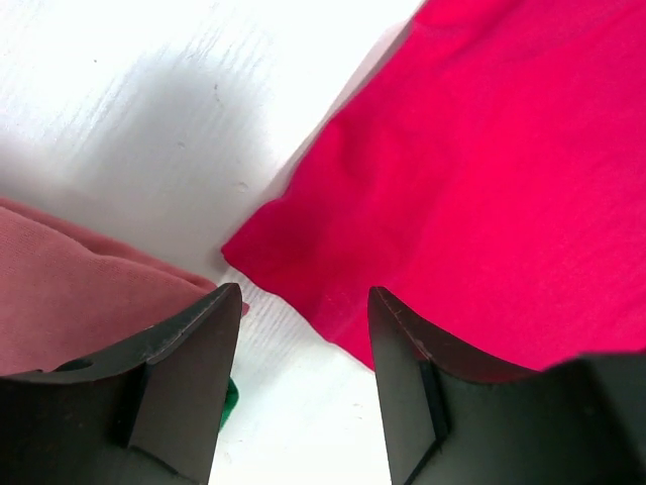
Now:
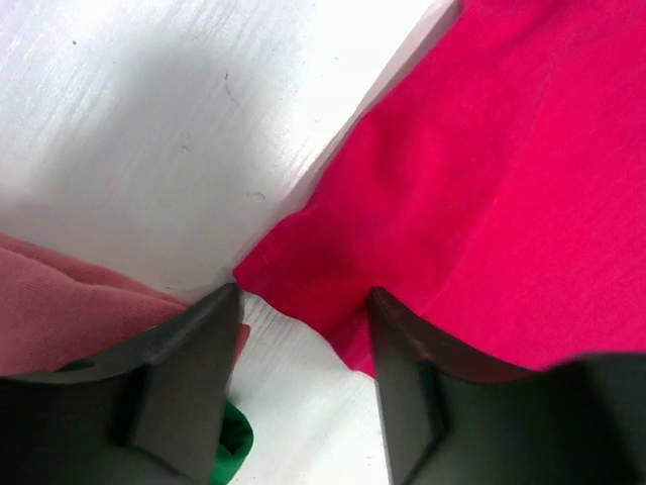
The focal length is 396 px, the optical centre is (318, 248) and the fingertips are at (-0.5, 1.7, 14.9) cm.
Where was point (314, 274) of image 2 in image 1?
[291, 255]
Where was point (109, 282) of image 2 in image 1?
[118, 253]
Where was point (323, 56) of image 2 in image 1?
[295, 70]
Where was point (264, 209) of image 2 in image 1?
[248, 197]
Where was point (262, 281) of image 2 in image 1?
[247, 260]
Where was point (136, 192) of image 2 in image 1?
[141, 180]
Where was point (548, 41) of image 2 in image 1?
[482, 58]
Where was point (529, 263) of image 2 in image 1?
[485, 251]
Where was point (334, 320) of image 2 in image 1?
[309, 295]
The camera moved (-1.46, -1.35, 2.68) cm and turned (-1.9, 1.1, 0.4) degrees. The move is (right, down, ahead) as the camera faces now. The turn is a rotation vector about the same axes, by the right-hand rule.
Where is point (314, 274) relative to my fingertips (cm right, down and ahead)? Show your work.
In image 1: (291, 255)
Lens distortion: small
Corrected for the turn = (291, 255) rotated by (1.9, -1.1, -0.4) degrees = (283, 242)
Shift in y = 242 - 274 = -32 px
Pixels from centre = 242 - 248 = -6 px
Depth = (focal length * move down - pixels from centre * move ahead) / shift = (396 * (-1.35) - (-6) * 2.68) / (-32) = (-534.6 - (-16.08)) / (-32) = -518.52 / (-32) = 16.2 cm
Right of the camera = (x - centre x) * depth / focal length = (314 - 318) * 16.2 / 396 = -0.2 cm
Down from the camera = (y - centre y) * depth / focal length = (274 - 248) * 16.2 / 396 = 1.1 cm
From the fingertips = (right, down, depth) - fingertips = (-0.2, 1.1, 16.2) - (-0.5, 1.7, 14.9) = (0.3, -0.6, 1.3) cm
Between the fingers? maybe
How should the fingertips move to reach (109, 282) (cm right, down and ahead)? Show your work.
In image 1: (118, 253)
Lens distortion: small
Corrected for the turn = (118, 253) rotated by (1.9, -1.1, -0.4) degrees = (108, 241)
Shift in y = 241 - 282 = -41 px
Pixels from centre = 241 - 248 = -7 px
Depth = (focal length * move down - pixels from centre * move ahead) / shift = (396 * (-1.35) - (-7) * 2.68) / (-41) = (-534.6 - (-18.76)) / (-41) = -515.84 / (-41) = 12.6 cm
Right of the camera = (x - centre x) * depth / focal length = (109 - 318) * 12.6 / 396 = -6.7 cm
Down from the camera = (y - centre y) * depth / focal length = (282 - 248) * 12.6 / 396 = 1.1 cm
From the fingertips = (right, down, depth) - fingertips = (-6.7, 1.1, 12.6) - (-0.5, 1.7, 14.9) = (-6.2, -0.6, -2.3) cm
Between the fingers? no
